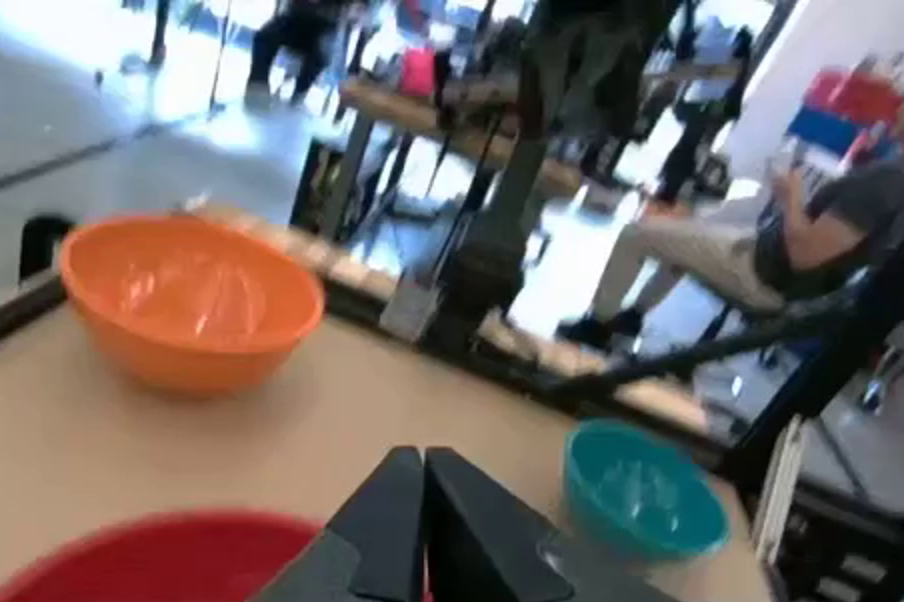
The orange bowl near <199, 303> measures 21.2 cm across.
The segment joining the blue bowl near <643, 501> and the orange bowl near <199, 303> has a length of 48.0 cm.
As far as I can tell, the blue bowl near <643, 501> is 62.9 cm from the camera.
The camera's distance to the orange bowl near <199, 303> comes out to 65.1 cm.
